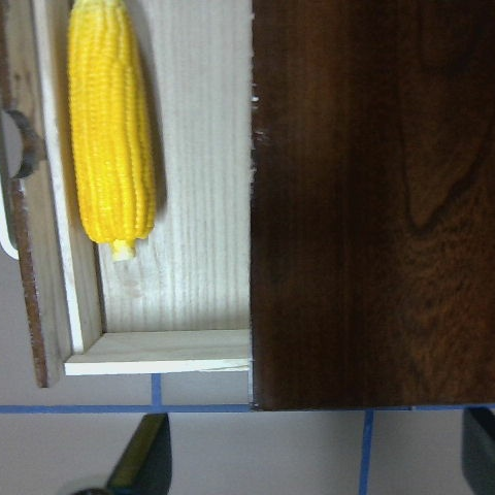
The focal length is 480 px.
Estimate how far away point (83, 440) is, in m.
0.560
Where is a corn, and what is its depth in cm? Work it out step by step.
Pixel: (114, 177)
Edge pixels: (72, 132), (149, 125)
Size in the image = √((149 − 72)² + (132 − 125)²) = 77 px
Real size ≈ 4.9 cm
Depth = focal length × real size ÷ size in the image = 480 × 4.9 ÷ 77 = 30.5 cm
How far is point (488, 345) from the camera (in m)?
0.298
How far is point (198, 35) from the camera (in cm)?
33.8
